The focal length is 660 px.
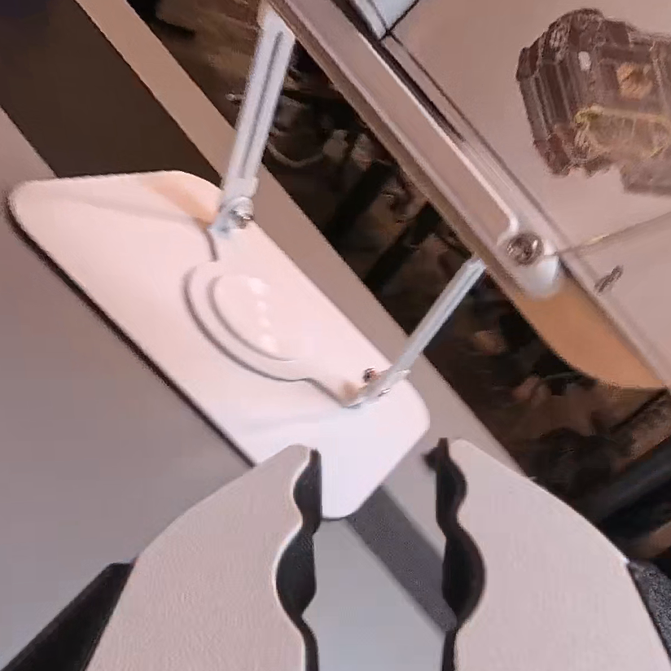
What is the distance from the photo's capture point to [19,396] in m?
0.268

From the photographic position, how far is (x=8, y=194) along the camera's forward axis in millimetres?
353

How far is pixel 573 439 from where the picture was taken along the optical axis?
1.988 meters

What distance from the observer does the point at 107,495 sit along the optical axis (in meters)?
0.256

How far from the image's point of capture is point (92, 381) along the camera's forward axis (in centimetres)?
29.5

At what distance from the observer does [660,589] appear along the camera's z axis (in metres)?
0.081

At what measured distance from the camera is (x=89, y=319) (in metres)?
0.322
